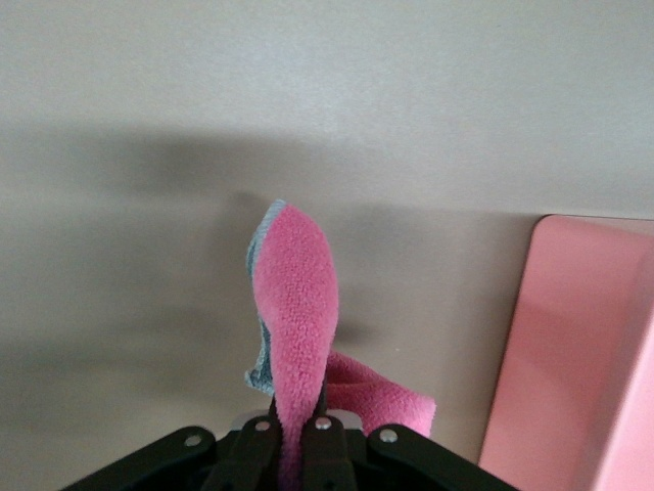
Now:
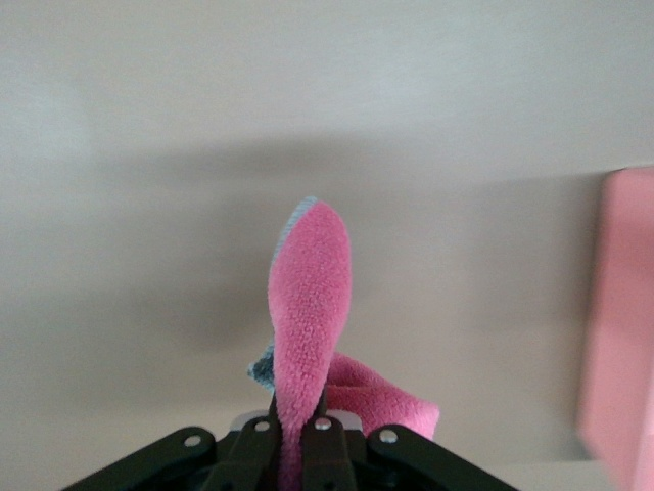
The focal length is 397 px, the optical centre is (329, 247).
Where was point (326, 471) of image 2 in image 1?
on the gripper
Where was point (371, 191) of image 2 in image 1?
[176, 188]
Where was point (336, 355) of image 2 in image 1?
moved
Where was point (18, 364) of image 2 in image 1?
out of view
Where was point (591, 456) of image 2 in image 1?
out of view
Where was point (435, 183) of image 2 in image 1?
[283, 191]
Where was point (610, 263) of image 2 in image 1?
[514, 343]
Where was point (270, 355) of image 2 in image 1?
moved
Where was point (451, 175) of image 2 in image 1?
[309, 183]
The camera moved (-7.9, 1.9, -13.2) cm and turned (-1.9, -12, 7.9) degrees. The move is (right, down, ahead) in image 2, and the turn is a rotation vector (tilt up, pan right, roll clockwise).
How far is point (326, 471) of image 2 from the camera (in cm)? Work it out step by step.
Same point in image 1: it moves with the camera, so can't triangulate
Estimated depth ≈ 8.9 cm
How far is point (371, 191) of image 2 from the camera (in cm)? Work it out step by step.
Same point in image 1: (176, 188)
Lens distortion: small
Corrected for the turn = (176, 188) rotated by (1.9, 12, -7.9) degrees = (258, 193)
Shift in x = 258 − 371 = -113 px
Pixels from centre = 258 − 329 = -71 px
Depth = (focal length × move right − pixels from centre × move ahead) ÷ shift = (397 × (-7.9) − (-71) × (-13.2)) ÷ (-113) = (-3136.3 − 937.2) ÷ (-113) = -4073.5 ÷ (-113) = 36.0 cm
